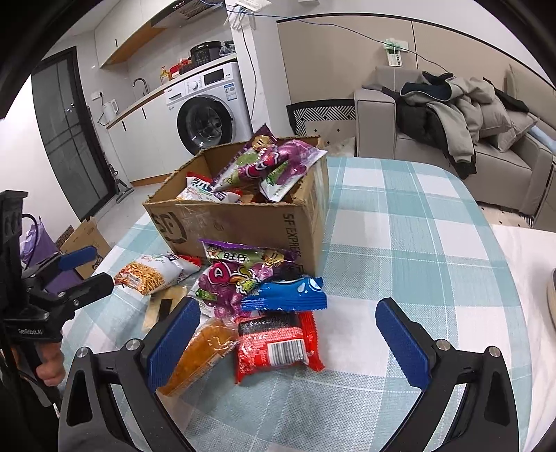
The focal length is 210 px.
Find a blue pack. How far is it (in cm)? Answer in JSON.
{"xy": [304, 294], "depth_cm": 15.4}
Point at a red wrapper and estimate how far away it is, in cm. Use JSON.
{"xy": [277, 339], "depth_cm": 14.9}
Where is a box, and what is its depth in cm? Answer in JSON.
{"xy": [292, 223], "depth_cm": 16.7}
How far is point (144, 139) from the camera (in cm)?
159.6
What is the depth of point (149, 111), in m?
1.366
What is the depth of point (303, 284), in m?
0.159
